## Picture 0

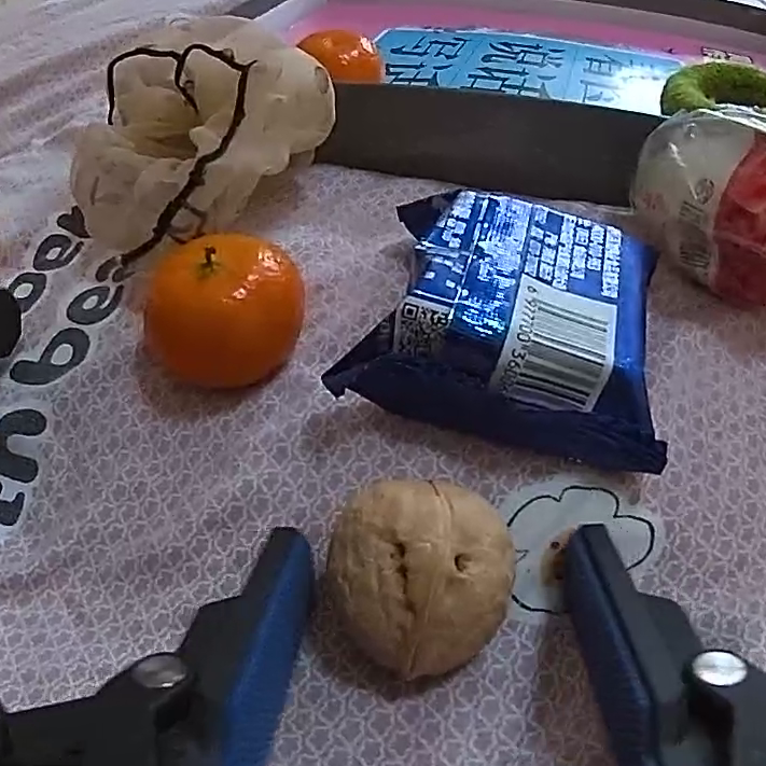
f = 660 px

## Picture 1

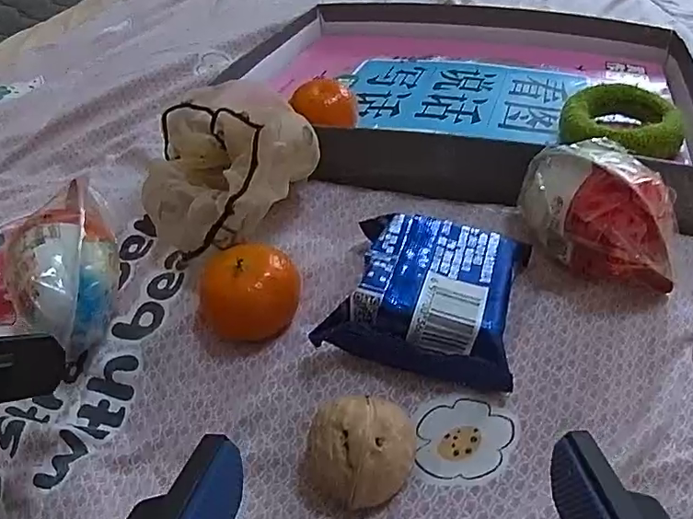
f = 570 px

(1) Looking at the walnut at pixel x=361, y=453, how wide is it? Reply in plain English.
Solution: I'd estimate 3.2 cm.
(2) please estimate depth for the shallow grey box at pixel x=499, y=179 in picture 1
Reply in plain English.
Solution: About 25.6 cm.
